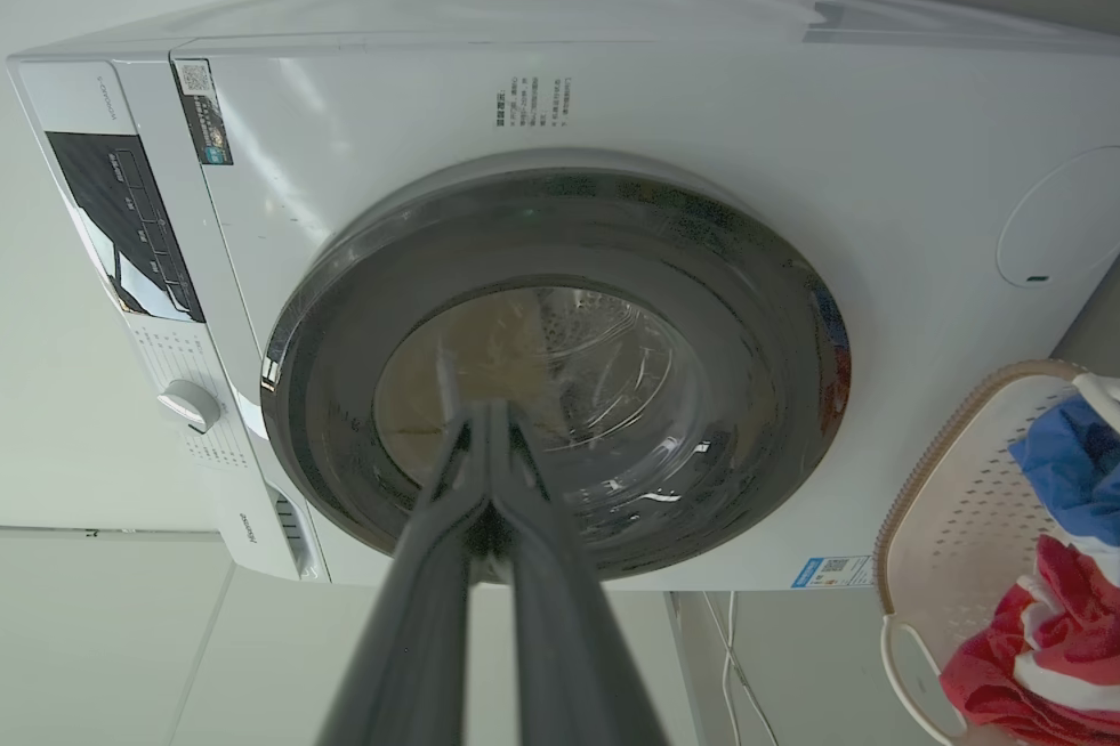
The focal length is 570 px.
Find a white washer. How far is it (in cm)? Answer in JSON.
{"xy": [701, 216], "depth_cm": 34.7}
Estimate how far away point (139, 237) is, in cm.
43.2
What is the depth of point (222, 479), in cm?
61.9
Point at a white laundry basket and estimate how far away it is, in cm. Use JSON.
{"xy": [966, 524], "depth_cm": 50.3}
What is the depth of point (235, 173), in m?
0.39
